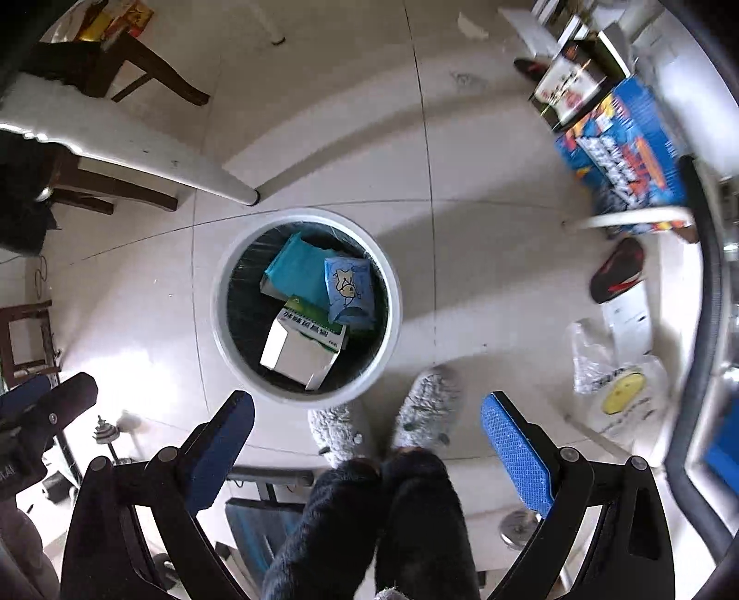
Q1. Estimate the distance from the camera to the spot at (141, 222).
A1. roughly 651 mm

Q2. How far would I have to move to get from the spot at (530, 474) to the spot at (214, 254) in a straight line?
A2. roughly 737 mm

Q3. Give the depth of the spot at (214, 254) relative to the camera.
A3. roughly 629 mm

Q4. From the spot at (290, 100), how far is the spot at (235, 251)?
A4. roughly 523 mm

